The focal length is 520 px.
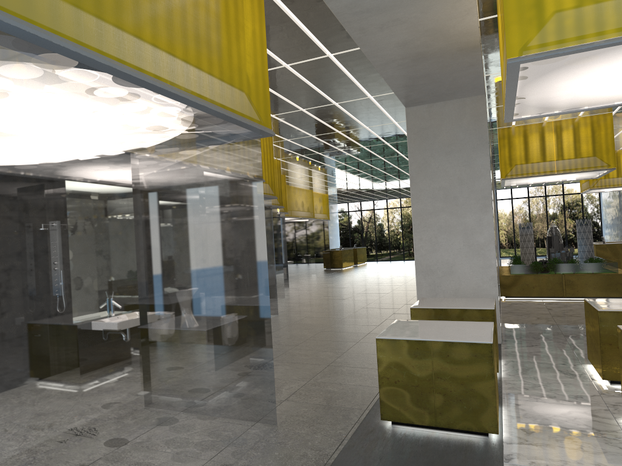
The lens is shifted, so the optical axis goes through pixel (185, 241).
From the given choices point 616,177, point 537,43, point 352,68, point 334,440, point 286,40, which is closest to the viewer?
point 537,43

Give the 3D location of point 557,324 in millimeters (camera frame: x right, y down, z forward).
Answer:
(9243, 2091, 12882)

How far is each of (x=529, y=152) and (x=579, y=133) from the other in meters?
1.40

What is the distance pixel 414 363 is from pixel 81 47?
17.3 ft

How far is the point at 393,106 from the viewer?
45.7 feet

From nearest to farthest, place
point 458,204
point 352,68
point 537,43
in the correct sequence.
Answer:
1. point 537,43
2. point 352,68
3. point 458,204

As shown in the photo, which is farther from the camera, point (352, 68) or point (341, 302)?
point (341, 302)

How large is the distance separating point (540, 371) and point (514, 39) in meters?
6.16

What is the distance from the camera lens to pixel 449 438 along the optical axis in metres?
6.12

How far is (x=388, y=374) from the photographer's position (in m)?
6.52

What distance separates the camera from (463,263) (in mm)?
11415

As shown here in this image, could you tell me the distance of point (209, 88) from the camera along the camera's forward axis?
18.0 feet

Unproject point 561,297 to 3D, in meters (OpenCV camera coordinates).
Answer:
(12.70, 1.92, 17.49)

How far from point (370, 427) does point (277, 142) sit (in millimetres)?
12886

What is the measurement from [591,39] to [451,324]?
3825 millimetres

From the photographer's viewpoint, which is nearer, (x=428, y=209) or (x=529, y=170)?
(x=428, y=209)

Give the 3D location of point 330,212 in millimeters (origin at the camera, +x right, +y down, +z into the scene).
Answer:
(13874, -2688, 49328)

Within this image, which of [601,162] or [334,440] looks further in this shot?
[601,162]

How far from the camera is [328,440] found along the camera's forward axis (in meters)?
6.26

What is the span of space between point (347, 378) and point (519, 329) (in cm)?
640

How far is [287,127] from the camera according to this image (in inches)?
621

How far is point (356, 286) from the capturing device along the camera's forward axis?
83.9ft

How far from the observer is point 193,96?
16.8 ft
